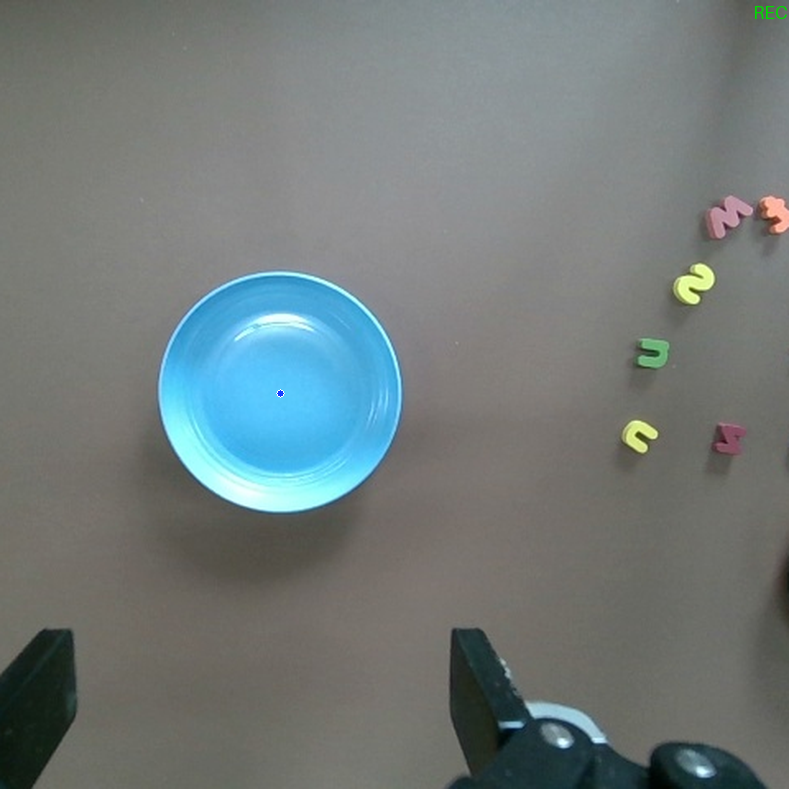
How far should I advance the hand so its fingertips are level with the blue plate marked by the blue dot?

378mm

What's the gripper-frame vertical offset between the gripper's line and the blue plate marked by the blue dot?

Up 36mm

